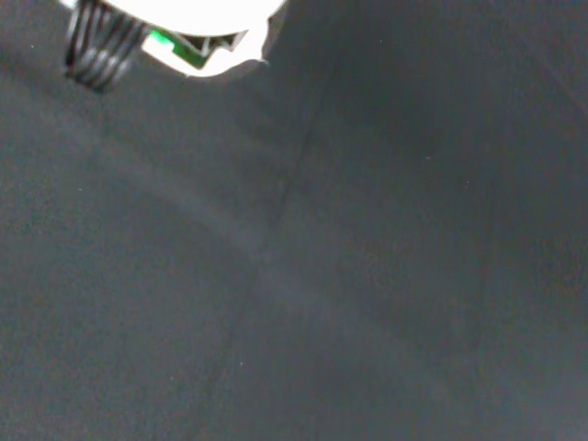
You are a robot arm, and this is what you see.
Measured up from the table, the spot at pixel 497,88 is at zero centimetres.
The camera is thirty centimetres above the table.
